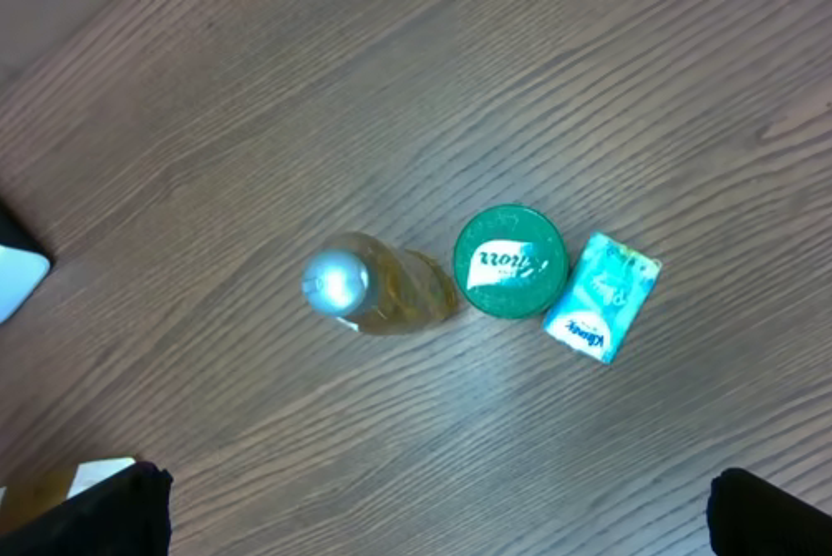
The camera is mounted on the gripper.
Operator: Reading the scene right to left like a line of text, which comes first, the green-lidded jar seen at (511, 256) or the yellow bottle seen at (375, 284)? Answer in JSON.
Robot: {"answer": "the green-lidded jar"}
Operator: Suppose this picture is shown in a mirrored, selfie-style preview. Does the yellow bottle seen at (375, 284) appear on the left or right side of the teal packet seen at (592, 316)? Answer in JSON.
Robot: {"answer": "right"}
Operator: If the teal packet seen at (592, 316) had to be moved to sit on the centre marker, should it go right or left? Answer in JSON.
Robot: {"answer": "left"}
